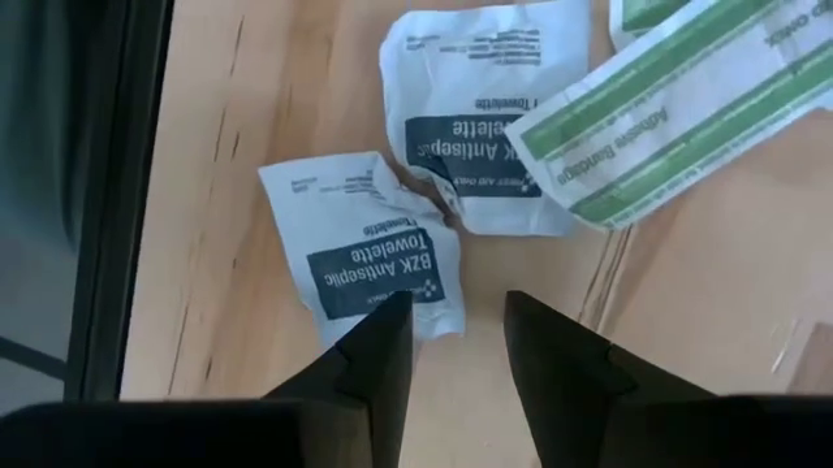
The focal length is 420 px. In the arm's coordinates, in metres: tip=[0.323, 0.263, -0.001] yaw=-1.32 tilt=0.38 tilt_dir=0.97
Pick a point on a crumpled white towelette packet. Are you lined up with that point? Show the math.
Crumpled white towelette packet: pixel (368, 260)
Going straight down, the gripper lands at: (463, 305)
Error right in the picture ~ -0.025 m
Error up in the picture ~ 0.012 m
Picture right, in the arm's axes = (cos(yaw), sin(yaw)) = (cos(-1.32), sin(-1.32)) = (0.248, -0.969)
Picture up, in the arm's axes = (-sin(yaw), cos(yaw)) = (0.969, 0.248)
Move = error right * picture right + error up * picture up = -0.025 * (0.248, -0.969) + 0.012 * (0.969, 0.248) = (0.005, 0.027) m
Goal = tip + move = (0.323, 0.263) + (0.005, 0.027) = (0.328, 0.290) m
Distance to move = sqrt(0.005**2 + 0.027**2) = 0.027 m
Lined up (within 0.02 m)? 0.027 >= 0.02, so no
